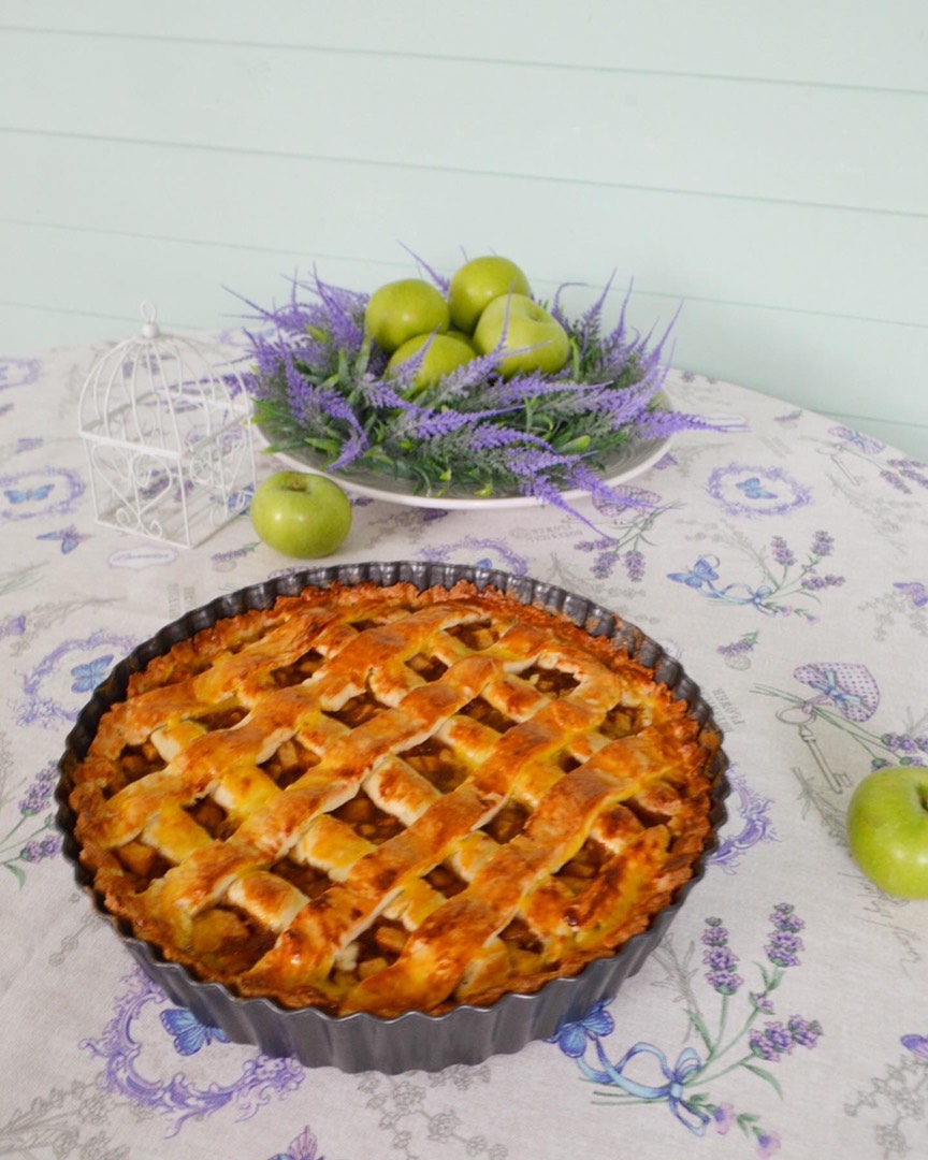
> Of the white metal birdcage at (x=165, y=437) and the dark gray baking tin at (x=414, y=1026), which is a longer way from the camera? Answer in a sentence.
The white metal birdcage is farther.
> I want to know how far the golden brown pie crust at (x=394, y=800) is from the camera. Tell me briefly.
Looks like 69.9 cm.
> Looking at this photo, what's the depth of the spot at (x=894, y=950)? Tell me briefly.
Approximately 68.1 cm.
